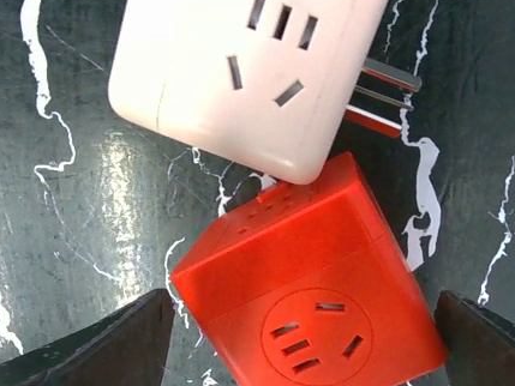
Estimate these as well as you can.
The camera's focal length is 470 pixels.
**Question:** Where along the depth axis is the red cube plug at (x=310, y=305), counting from the camera? A rough figure will do.
**Answer:** Approx. 12cm

**Question:** By how much should the gripper move forward to bring its tips level with the pale pink cube plug at (x=250, y=53)? A rough figure will do.
**Answer:** Approx. 2cm

**Question:** how far left-right is the pale pink cube plug at (x=250, y=53) relative to the hand
A rough figure will do.
**Answer:** Left: 1cm

